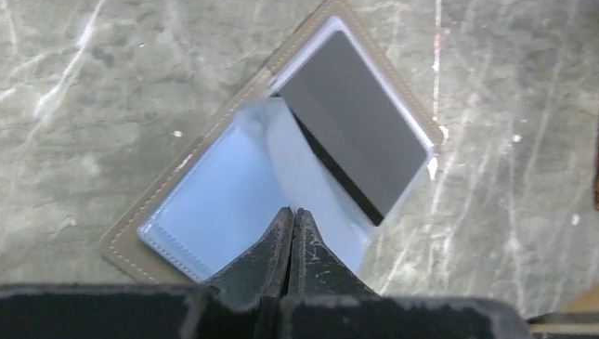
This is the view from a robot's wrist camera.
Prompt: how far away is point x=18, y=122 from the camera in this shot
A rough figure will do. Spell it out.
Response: fourteen centimetres

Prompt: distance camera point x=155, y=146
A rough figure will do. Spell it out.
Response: sixteen centimetres

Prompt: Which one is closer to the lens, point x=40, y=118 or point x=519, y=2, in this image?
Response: point x=40, y=118

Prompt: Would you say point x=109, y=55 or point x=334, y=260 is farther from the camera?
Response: point x=109, y=55

